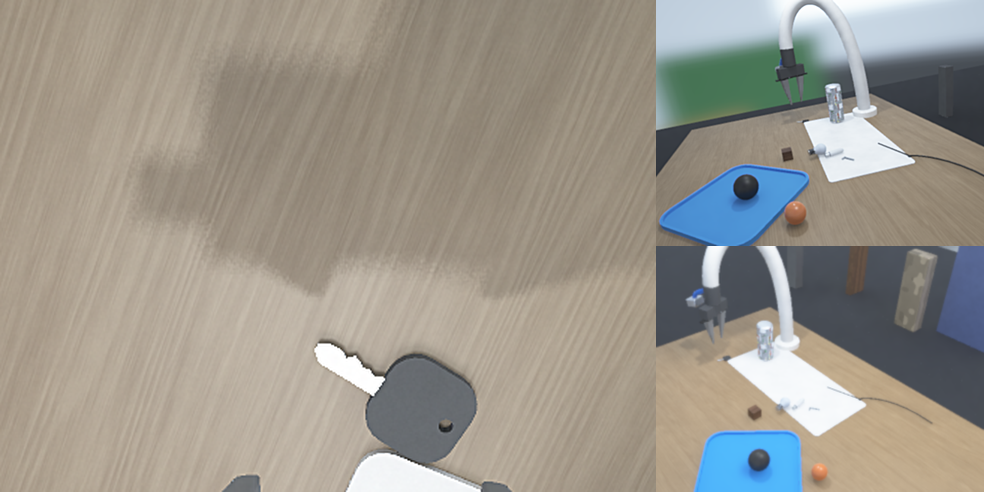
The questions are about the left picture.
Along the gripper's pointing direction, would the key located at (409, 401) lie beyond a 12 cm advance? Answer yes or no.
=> No
